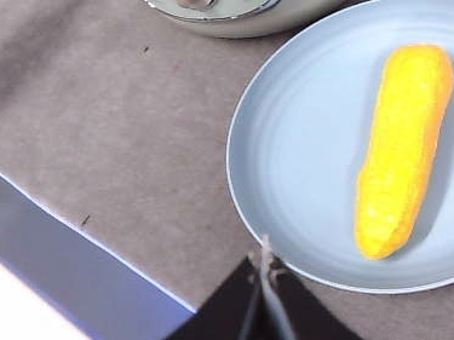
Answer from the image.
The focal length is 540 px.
- Is the corn at (x=402, y=150)'s width under 9cm?
- yep
- How much is the distance from the corn at (x=402, y=150) to the plate at (x=289, y=134)?
- ~9.0cm
- Length of the corn at (x=402, y=150) (longest side)?
- ~12.8cm
